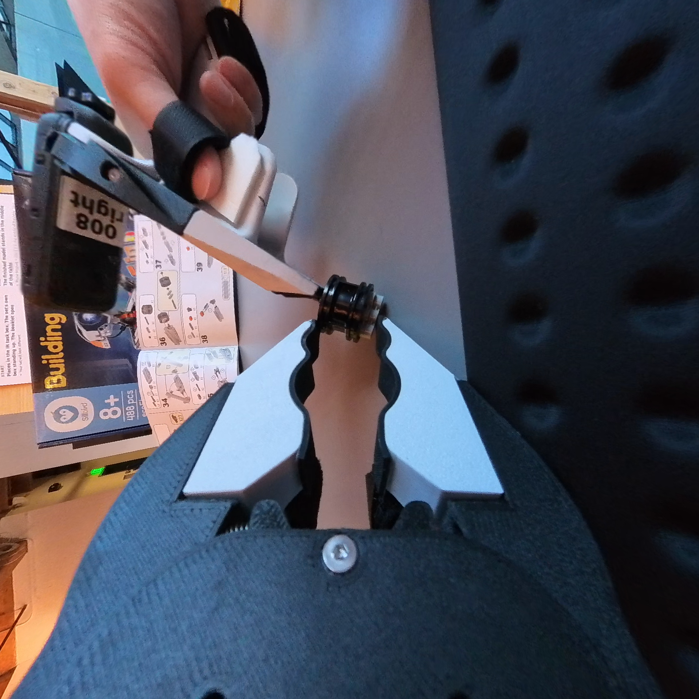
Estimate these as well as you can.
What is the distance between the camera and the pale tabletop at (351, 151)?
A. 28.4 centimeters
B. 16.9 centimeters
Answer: B. 16.9 centimeters
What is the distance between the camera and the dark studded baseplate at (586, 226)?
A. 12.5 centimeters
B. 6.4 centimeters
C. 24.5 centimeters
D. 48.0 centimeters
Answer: B. 6.4 centimeters
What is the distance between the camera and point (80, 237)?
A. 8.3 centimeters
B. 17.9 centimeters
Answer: B. 17.9 centimeters
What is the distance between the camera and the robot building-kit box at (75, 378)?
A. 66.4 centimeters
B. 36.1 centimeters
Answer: B. 36.1 centimeters
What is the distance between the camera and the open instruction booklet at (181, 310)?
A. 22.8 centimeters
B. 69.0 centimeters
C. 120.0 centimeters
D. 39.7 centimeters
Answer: D. 39.7 centimeters
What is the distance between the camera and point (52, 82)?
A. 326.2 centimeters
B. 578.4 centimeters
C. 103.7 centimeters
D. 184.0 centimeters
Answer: A. 326.2 centimeters
